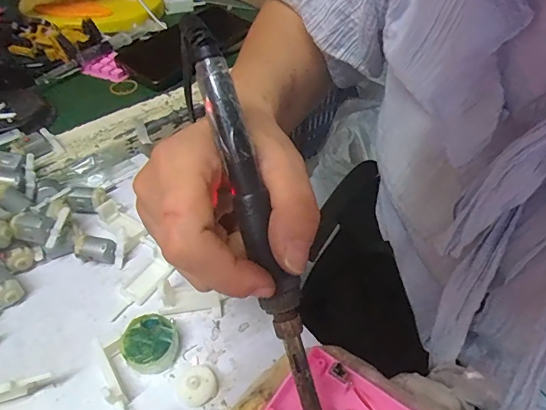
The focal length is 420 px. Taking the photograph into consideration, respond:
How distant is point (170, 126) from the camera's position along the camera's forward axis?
0.420 m

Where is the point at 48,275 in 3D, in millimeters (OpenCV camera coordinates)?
(-164, 52, 307)

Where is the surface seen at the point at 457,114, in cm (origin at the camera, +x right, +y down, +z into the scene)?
(8.5, -4.1, 19.4)

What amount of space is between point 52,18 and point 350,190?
0.440m

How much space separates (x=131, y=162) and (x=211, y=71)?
0.766 ft

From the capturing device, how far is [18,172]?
0.341m

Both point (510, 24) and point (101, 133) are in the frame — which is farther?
point (101, 133)

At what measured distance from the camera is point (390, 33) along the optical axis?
0.241 m

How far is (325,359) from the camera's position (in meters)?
0.216

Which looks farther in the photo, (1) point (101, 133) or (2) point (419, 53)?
(1) point (101, 133)

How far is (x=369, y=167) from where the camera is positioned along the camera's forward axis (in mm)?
425

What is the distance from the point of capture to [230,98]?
0.180 meters

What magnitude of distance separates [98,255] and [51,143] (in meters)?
0.135

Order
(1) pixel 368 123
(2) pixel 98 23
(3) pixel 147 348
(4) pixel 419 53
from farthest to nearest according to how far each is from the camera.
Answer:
(1) pixel 368 123 → (2) pixel 98 23 → (3) pixel 147 348 → (4) pixel 419 53

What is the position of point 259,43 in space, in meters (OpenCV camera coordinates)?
(-0.011, -0.128, 0.333)

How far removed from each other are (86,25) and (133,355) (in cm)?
42.2

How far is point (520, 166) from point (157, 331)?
214 millimetres

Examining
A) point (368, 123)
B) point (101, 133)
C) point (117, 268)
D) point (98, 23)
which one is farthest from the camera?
point (368, 123)

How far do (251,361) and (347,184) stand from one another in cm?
22.6

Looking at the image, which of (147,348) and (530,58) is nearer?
(530,58)

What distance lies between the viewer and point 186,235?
0.517 ft

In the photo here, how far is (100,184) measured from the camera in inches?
14.39

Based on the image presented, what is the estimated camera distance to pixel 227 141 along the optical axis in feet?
0.595
